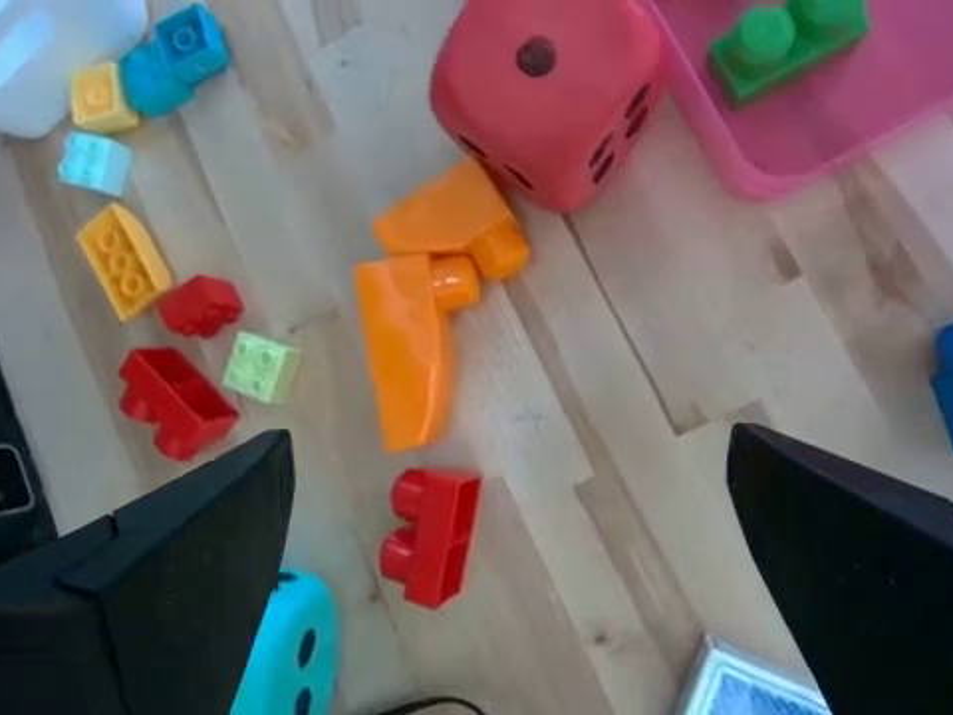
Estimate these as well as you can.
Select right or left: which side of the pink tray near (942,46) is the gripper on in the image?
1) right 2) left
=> 2
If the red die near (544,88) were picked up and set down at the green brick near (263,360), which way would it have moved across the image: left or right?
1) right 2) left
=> 2
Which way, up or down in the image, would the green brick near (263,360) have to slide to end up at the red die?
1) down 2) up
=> 2
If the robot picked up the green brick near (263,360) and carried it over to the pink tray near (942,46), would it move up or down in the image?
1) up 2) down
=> 1
